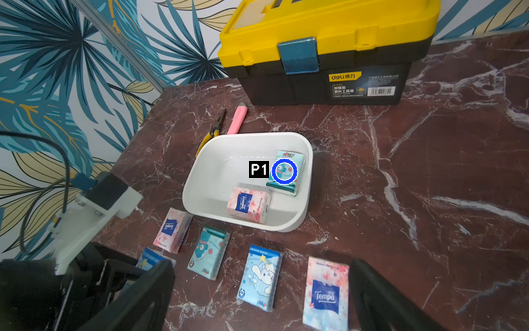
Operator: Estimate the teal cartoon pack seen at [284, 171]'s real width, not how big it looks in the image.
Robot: 0.055 meters
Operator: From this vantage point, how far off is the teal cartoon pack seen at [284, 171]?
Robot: 0.340 meters
